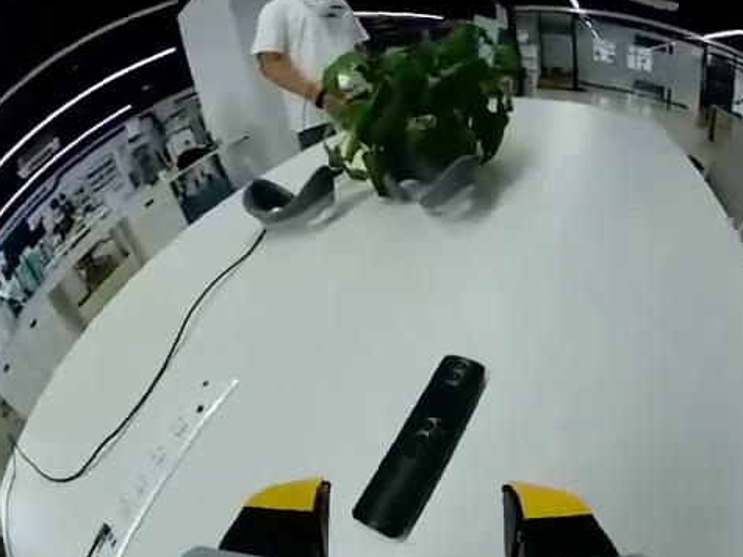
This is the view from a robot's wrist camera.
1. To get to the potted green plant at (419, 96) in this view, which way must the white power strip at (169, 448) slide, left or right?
right
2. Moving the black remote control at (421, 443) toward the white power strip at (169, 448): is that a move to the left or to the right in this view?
left
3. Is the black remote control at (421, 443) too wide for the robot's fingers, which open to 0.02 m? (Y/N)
Y
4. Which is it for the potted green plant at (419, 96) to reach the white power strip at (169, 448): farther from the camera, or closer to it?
closer
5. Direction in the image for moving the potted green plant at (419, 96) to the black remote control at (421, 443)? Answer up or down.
down
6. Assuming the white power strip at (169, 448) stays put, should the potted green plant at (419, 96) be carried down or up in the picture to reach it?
down
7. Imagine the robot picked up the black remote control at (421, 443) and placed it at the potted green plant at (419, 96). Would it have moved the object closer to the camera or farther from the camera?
farther
